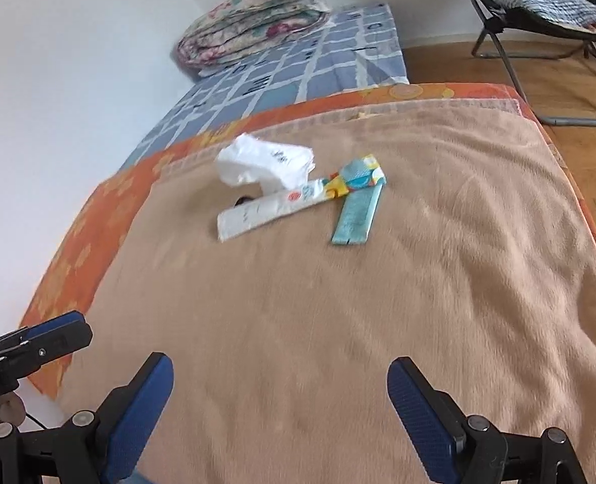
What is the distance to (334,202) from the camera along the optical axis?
339 mm

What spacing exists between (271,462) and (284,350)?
0.097 m

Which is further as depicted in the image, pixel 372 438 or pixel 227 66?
pixel 227 66

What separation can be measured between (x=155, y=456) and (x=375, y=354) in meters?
0.237

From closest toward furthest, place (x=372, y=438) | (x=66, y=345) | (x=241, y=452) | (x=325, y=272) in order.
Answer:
(x=66, y=345), (x=372, y=438), (x=241, y=452), (x=325, y=272)

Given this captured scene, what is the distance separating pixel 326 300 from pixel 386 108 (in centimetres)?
31.9

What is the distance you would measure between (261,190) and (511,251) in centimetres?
30.6

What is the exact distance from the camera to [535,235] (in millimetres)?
228

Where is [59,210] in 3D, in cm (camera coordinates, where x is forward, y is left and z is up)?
(79.9, 77.3, 12.3)

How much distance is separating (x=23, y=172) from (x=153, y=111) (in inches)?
25.58

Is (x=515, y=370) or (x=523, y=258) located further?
(x=523, y=258)

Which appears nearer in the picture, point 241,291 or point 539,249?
point 539,249

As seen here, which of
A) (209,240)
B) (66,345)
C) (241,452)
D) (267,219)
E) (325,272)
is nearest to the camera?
(66,345)

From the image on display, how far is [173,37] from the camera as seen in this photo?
1258 mm

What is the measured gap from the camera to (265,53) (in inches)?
47.47

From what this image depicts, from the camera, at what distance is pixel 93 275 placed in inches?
20.43

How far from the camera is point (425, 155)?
0.332m

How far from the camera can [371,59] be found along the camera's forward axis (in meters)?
0.679

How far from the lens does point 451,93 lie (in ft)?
1.473

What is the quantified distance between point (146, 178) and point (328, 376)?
2.181 feet

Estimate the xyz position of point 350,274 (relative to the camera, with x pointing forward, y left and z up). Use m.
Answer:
(0.280, -0.047, -0.029)

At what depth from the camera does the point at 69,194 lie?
0.832 meters

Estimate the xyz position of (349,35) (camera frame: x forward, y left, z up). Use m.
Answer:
(0.935, -0.194, 0.752)
